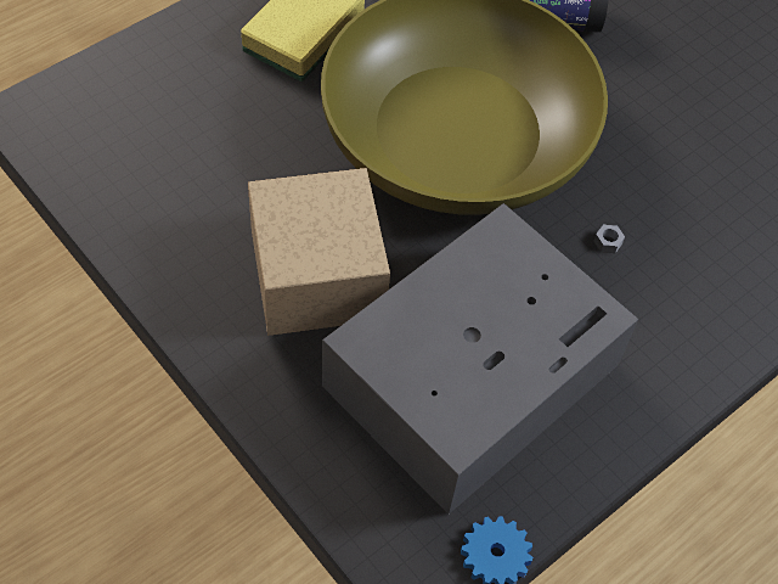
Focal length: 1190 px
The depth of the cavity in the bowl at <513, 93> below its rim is 2 inches.
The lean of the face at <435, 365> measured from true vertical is 90 deg.
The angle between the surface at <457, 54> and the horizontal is 27 deg.
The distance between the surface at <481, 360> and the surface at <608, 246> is 7 inches.
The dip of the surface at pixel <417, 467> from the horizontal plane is 90 deg.
